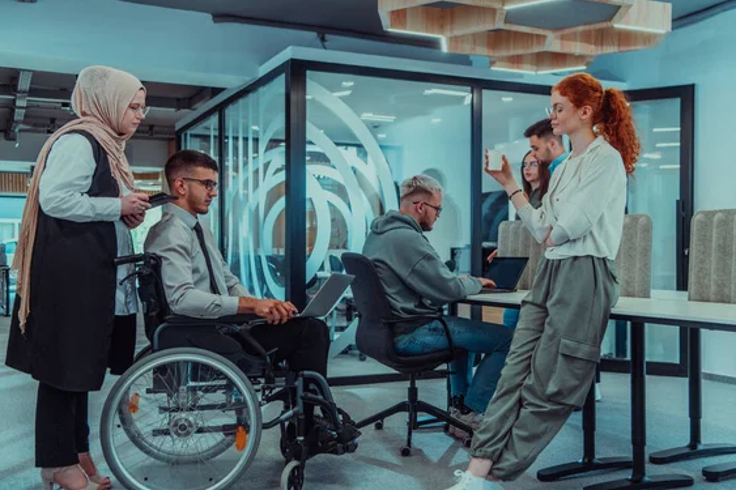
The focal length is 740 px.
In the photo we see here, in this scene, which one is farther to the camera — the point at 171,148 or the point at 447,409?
the point at 171,148

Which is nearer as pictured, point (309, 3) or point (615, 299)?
point (615, 299)

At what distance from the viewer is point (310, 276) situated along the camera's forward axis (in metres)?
5.17

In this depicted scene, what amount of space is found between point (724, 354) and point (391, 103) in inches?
119

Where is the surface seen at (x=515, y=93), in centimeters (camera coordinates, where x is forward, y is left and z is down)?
(583, -116, -119)

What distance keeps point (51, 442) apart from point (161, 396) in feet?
1.27

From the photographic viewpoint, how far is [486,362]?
3.27 metres

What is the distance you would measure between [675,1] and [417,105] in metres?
2.03

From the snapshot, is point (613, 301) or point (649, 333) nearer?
point (613, 301)

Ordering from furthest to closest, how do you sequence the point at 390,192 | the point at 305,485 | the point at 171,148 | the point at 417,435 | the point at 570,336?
the point at 171,148 > the point at 390,192 > the point at 417,435 > the point at 305,485 > the point at 570,336

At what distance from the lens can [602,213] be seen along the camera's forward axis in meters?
2.41

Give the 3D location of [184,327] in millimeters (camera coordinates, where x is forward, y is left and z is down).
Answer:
(2612, 643, 289)

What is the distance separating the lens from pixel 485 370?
3248mm

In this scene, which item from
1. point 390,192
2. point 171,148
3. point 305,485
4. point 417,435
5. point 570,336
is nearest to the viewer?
point 570,336

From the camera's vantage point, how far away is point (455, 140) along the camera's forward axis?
564 cm

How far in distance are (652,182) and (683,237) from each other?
1.68 feet

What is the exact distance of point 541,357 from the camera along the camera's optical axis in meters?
2.43

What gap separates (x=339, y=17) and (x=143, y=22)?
158 centimetres

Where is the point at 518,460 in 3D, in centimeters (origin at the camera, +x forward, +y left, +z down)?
(237, -48, 69)

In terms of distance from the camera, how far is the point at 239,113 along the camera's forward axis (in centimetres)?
638

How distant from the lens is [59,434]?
2.55 meters

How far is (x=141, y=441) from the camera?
8.90 ft

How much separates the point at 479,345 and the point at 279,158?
2635mm
